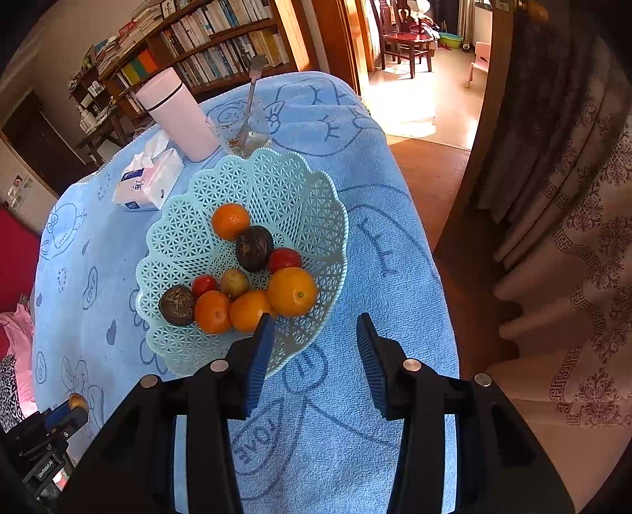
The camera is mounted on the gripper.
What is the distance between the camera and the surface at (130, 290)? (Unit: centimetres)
26.7 centimetres
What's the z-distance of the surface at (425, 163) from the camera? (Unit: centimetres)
112.4 centimetres
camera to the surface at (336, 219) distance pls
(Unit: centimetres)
17.8 centimetres
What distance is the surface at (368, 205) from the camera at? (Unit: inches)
8.2 inches
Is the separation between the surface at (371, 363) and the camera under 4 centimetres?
no
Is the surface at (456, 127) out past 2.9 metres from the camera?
no
